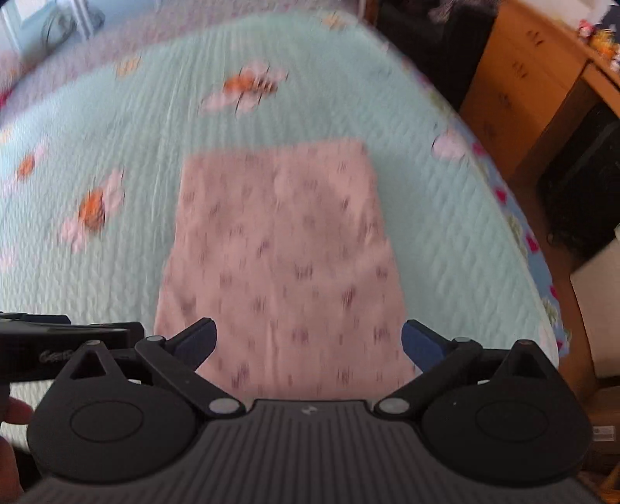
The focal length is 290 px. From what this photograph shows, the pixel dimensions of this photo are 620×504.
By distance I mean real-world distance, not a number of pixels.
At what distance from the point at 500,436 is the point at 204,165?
397 mm

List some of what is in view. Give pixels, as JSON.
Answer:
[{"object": "wooden dresser", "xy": [535, 77]}]

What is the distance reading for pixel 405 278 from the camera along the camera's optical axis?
0.915ft

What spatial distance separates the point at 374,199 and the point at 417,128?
173 millimetres

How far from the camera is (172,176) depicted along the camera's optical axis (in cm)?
34.5

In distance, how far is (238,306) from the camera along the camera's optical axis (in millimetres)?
263

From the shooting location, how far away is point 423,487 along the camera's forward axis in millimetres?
34

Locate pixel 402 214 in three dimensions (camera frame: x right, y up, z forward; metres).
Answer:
(0.103, 0.047, 0.316)

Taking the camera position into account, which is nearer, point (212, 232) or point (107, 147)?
point (212, 232)

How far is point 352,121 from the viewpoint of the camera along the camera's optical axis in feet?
1.291

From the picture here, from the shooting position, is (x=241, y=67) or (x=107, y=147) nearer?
(x=107, y=147)

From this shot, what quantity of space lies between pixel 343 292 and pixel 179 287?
6.52 inches

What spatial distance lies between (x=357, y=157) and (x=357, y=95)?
16.3 cm

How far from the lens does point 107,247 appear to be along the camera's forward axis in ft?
0.961

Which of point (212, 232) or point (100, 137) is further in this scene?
point (100, 137)

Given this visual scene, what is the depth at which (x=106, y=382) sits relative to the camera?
0.183 ft

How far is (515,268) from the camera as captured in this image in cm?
28.3

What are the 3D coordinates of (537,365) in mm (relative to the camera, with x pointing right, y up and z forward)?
(70, -34, 64)
